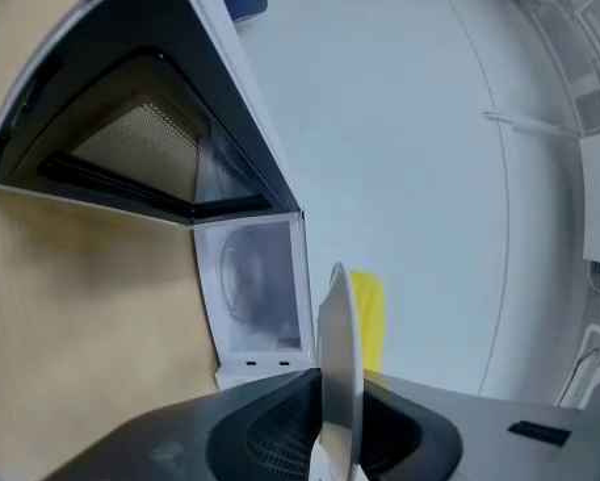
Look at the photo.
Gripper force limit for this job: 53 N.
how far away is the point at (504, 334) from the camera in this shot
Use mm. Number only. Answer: 791
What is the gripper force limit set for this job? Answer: 53 N
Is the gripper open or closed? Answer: The gripper is closed on an object.
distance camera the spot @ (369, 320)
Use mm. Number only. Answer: 116
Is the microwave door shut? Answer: No, it's open.
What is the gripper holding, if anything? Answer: A white plate-like object
